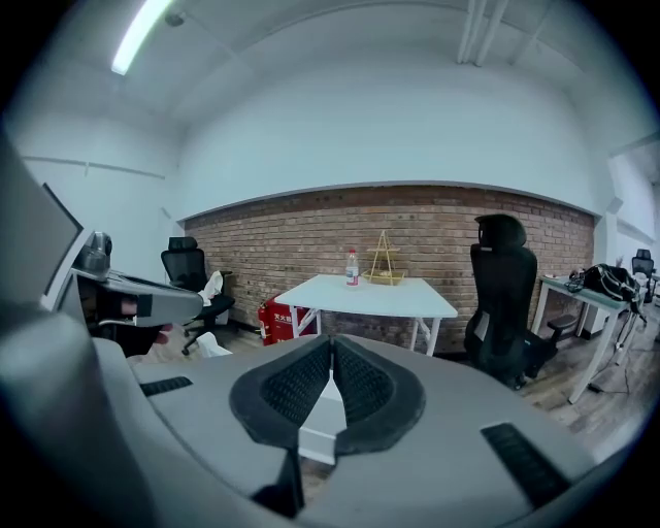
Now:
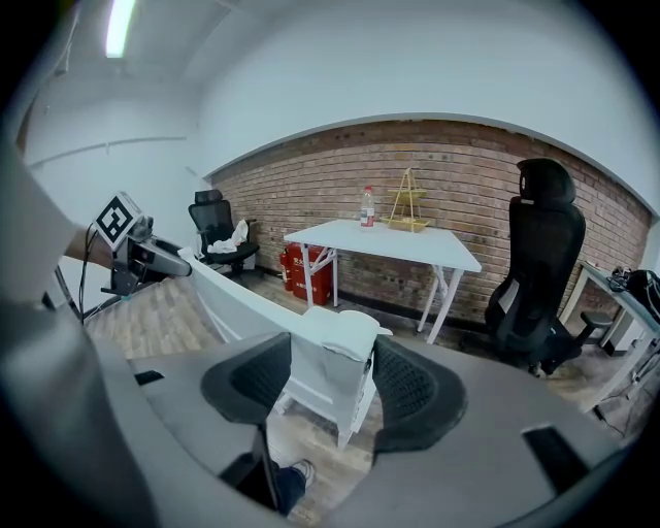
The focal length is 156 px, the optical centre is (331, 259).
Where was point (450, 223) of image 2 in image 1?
[420, 271]
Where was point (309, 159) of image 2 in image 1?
[290, 217]
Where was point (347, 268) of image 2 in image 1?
[329, 321]
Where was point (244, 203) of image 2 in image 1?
[219, 254]
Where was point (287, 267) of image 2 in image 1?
[266, 323]
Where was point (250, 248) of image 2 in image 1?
[225, 301]
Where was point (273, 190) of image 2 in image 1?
[252, 243]
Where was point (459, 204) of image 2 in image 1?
[427, 255]
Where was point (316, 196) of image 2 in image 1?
[296, 252]
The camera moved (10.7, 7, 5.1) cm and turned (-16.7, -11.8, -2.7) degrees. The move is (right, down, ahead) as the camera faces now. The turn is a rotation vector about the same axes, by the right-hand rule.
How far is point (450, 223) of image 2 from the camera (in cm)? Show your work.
Match in image 1: (420, 271)
Lens distortion: too large to triangulate
Estimated depth: about 83.2 cm
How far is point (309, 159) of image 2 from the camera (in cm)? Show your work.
Match in image 1: (290, 217)
Lens distortion: too large to triangulate
Estimated depth: about 113.9 cm
